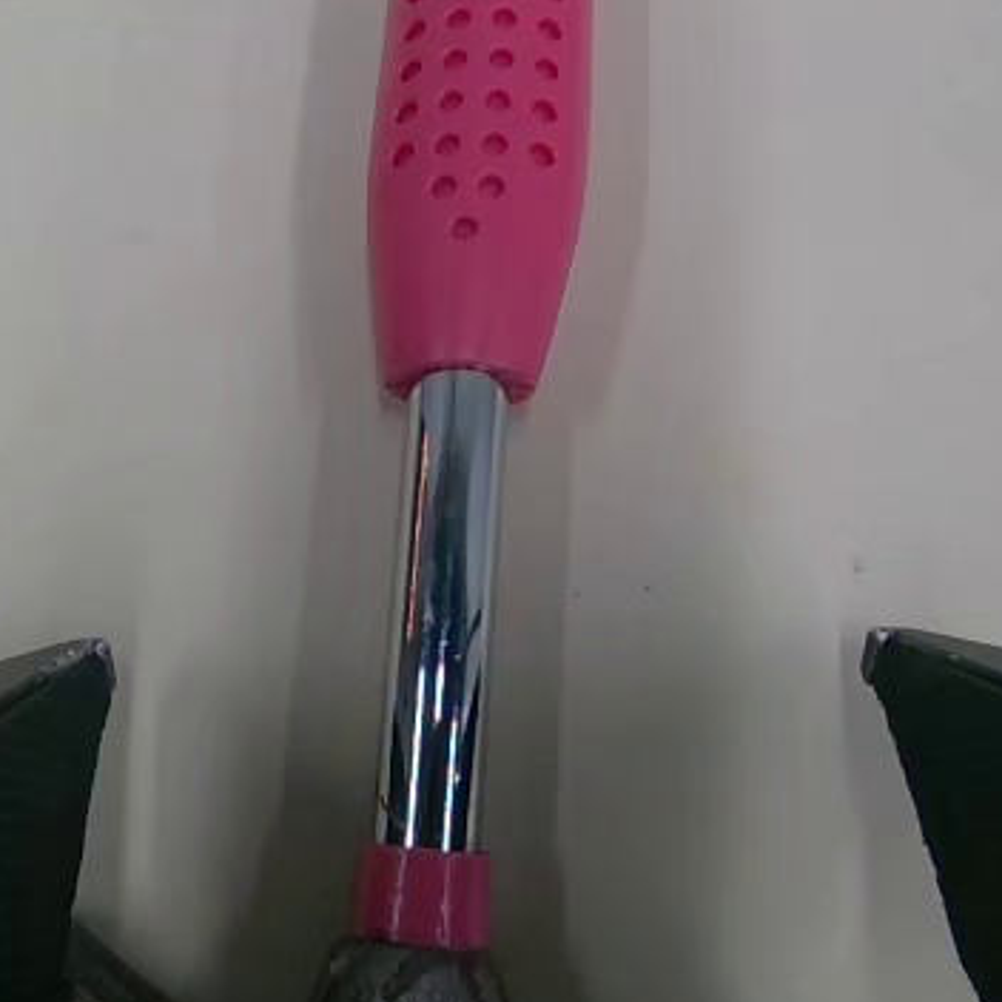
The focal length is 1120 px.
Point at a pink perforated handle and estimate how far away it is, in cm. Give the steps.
Position in the image: (485, 64)
Opposite edges: (375, 131), (589, 141)
Apparent span = sqrt((589 - 375)^2 + (141 - 131)^2) = 214 px
Actual span ≈ 2.1 cm
Depth = focal length * actual span / apparent span = 1120 * 2.1 / 214 = 11.0 cm
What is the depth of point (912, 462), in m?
0.108
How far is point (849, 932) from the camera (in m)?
0.098
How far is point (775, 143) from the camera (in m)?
0.119
